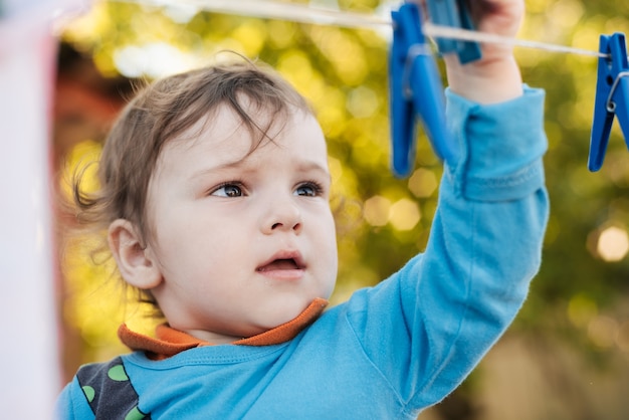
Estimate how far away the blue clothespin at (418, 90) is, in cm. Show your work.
Opposite edges: (404, 3), (408, 174)
True size ≈ 6.9 cm
Apparent size = √((408 - 404)² + (174 - 3)²) = 171 px
Focal length ≈ 1350 px
Depth = focal length × true size / apparent size = 1350 × 6.9 / 171 = 54.5 cm
